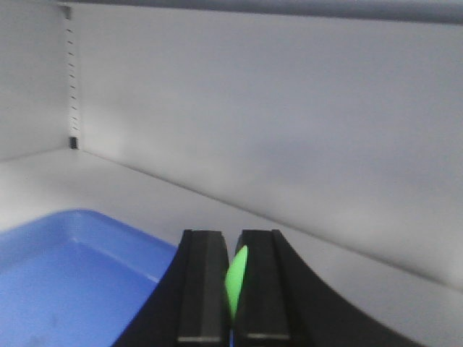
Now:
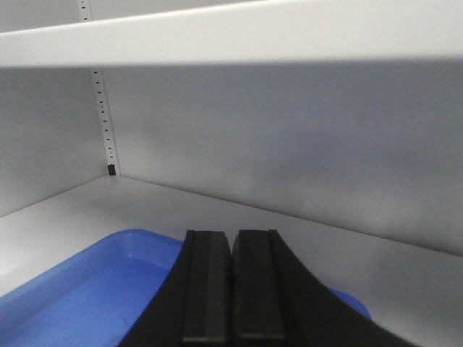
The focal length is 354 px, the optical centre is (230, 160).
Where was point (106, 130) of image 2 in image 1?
[73, 97]
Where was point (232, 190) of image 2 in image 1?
[203, 182]
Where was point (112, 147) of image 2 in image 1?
[77, 118]
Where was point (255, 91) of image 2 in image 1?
[243, 77]
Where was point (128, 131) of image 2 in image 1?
[97, 104]
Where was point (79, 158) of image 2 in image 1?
[38, 125]
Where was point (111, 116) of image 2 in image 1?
[81, 83]
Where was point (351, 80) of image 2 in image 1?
[349, 78]
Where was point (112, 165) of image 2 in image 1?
[75, 138]
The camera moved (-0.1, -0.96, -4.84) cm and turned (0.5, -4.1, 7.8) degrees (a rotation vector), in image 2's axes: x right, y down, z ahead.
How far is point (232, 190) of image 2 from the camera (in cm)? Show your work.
In image 1: (203, 182)
Lens distortion: small
Corrected for the turn = (203, 182) rotated by (-0.5, 4.1, -7.8) degrees = (232, 187)
Disparity in y = 187 - 190 = -3 px, too small to triangulate
Depth by eye ~ 61.7 cm
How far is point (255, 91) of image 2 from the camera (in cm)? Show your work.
In image 1: (243, 77)
Lens distortion: small
Corrected for the turn = (243, 77) rotated by (-0.5, 4.1, -7.8) degrees = (257, 77)
Disparity in y = 77 - 91 = -14 px
Pixels from centre = 77 - 160 = -83 px
Depth = (focal length * move down - pixels from centre * move ahead) / disparity = (354 * (-0.96) - (-83) * (-4.84)) / (-14) = (-339.84 - 401.72) / (-14) = -741.56 / (-14) = 53.0 cm
